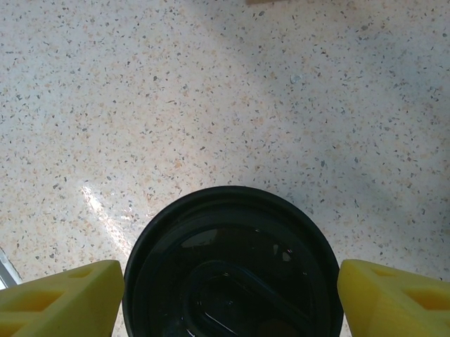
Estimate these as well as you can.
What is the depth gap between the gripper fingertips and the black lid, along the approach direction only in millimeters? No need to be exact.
8mm.

